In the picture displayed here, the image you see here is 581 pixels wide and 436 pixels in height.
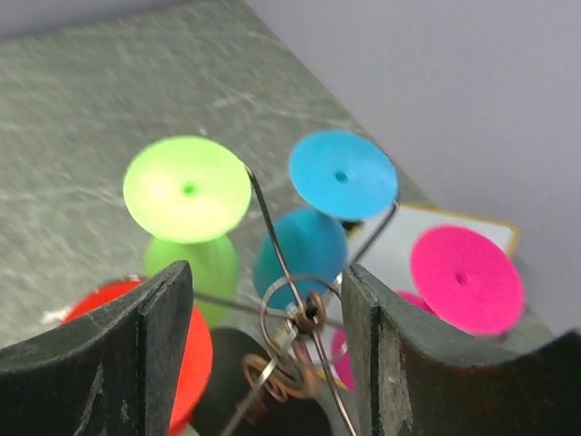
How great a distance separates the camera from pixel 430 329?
0.088 m

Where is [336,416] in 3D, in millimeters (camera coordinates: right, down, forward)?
(55, 241, 537)

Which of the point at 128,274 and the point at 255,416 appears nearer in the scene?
the point at 255,416

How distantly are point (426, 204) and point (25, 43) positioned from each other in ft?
2.459

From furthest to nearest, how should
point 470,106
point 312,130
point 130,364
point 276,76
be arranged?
1. point 276,76
2. point 312,130
3. point 470,106
4. point 130,364

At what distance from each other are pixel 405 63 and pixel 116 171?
0.472 metres

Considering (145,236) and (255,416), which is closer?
(255,416)

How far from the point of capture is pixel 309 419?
0.517m

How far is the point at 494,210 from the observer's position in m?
0.666

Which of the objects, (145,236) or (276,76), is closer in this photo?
(145,236)

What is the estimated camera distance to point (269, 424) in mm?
505

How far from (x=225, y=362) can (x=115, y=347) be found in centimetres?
47.3

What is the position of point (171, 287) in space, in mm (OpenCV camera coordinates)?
(-35, 20, 129)

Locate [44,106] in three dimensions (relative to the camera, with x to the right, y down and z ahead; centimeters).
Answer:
(-39.4, -17.8, 69.7)

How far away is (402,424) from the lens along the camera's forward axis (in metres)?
0.075

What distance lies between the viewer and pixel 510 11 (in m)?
0.529

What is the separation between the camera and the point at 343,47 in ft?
2.560

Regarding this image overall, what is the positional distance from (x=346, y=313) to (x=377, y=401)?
44 mm

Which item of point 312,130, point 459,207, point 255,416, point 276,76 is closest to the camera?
point 255,416

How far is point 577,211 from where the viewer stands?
56.4cm

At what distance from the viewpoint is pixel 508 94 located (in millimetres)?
574

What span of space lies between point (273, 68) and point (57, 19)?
1.340ft

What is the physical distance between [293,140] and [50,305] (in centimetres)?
45.0
